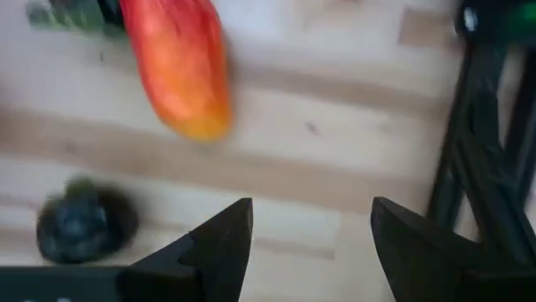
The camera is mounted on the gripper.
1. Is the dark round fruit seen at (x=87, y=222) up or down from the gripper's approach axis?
down
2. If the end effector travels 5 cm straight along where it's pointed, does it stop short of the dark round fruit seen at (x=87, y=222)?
yep
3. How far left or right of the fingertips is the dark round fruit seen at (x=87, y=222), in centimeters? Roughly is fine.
15 cm left
